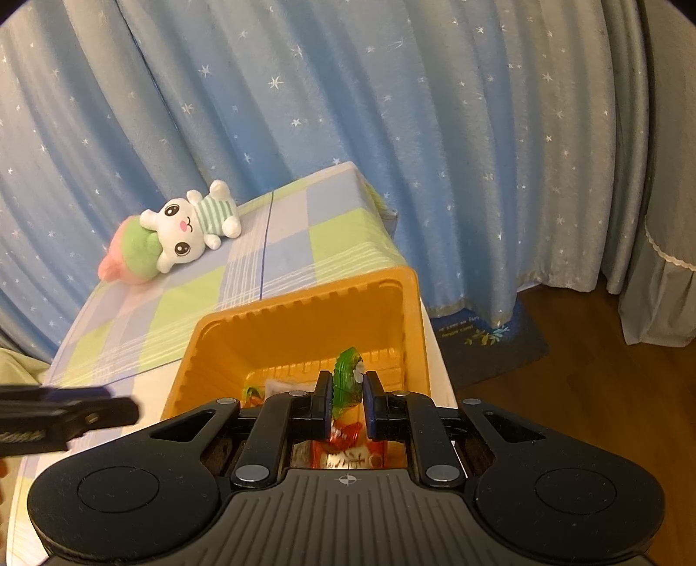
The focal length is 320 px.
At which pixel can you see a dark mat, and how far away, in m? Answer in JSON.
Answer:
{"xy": [490, 339], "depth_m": 1.065}

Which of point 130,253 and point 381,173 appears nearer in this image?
point 130,253

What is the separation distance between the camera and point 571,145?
0.708m

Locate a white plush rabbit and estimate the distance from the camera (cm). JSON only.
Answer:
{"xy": [186, 230], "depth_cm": 52.1}

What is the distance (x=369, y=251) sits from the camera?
15.22 inches

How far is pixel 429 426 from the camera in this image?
0.075 meters

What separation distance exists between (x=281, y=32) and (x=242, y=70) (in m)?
0.120

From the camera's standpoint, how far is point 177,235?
0.517 m

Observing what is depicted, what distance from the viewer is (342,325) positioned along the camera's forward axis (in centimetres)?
27.6

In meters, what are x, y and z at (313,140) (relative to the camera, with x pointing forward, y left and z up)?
(0.639, 0.070, 0.347)

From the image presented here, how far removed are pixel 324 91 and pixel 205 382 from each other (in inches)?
23.22

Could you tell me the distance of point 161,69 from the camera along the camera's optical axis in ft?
1.568

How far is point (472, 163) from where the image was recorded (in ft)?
2.273

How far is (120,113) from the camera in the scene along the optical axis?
48.5 centimetres

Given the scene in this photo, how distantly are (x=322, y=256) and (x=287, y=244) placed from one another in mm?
84

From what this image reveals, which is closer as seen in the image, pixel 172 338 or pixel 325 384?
pixel 325 384

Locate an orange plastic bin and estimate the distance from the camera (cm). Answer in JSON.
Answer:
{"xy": [286, 331], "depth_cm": 28.8}

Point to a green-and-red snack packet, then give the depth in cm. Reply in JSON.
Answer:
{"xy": [346, 374], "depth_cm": 13.6}

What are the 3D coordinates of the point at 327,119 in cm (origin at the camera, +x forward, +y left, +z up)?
(60.6, 3.9, 37.9)

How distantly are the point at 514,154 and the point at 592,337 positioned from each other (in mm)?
687

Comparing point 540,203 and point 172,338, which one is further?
point 540,203
